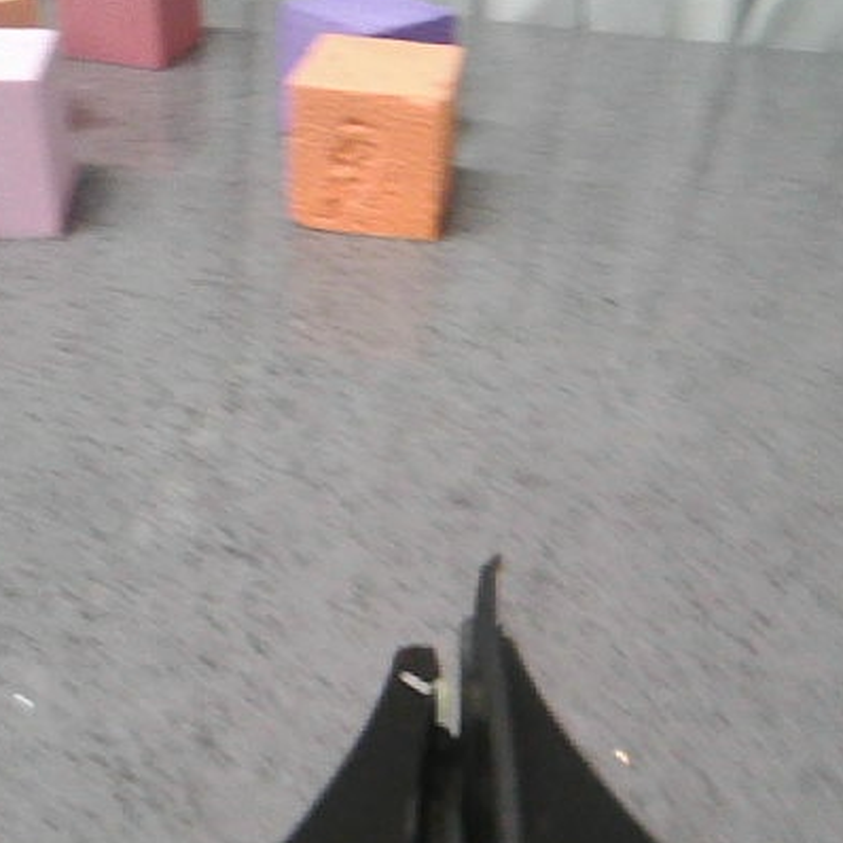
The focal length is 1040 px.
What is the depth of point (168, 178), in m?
0.456
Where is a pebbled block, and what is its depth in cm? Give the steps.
Location: (371, 100)
Edge pixels: (359, 231), (378, 39)
Size in the image = √((378 - 359)² + (231 - 39)²) = 193 px
Physical size ≈ 7.9 cm
Depth = focal length · physical size / size in the image = 1040 · 7.9 / 193 = 42.6 cm
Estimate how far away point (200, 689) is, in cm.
23.5
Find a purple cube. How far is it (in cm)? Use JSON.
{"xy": [371, 11], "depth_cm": 46.6}
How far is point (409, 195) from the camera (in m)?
0.410
